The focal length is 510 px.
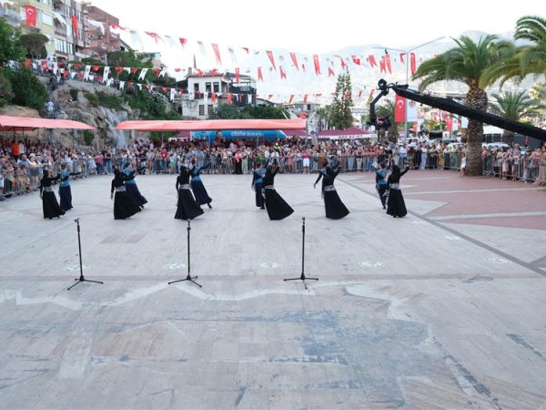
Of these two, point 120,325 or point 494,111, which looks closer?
point 120,325

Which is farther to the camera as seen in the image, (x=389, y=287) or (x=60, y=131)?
(x=60, y=131)

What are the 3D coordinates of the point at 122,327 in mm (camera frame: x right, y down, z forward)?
(-2065, 1678, 6938)

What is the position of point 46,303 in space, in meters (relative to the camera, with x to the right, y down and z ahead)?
(-3.55, 1.55, 7.89)

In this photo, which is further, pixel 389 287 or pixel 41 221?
pixel 41 221

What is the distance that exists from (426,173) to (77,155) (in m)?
21.5

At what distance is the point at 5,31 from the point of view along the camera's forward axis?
3587 centimetres

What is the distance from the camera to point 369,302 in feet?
26.4

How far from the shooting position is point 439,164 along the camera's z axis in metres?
34.2

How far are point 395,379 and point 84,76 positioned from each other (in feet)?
174

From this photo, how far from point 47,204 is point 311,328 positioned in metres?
11.7

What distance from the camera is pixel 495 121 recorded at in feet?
15.3

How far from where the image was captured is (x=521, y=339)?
6672 mm

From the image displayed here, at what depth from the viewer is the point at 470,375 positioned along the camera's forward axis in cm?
567

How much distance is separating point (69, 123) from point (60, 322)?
28.5 metres

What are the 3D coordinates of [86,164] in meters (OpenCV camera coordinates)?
(-11.57, -2.52, 31.35)

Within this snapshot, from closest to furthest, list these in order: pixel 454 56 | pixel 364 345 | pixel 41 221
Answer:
pixel 364 345 → pixel 41 221 → pixel 454 56

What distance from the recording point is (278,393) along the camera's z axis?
523 centimetres

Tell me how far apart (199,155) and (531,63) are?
60.7 ft

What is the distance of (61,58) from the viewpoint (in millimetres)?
59502

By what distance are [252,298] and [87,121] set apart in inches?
1662

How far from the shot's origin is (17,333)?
6.71m

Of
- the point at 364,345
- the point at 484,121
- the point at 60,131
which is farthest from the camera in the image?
the point at 60,131
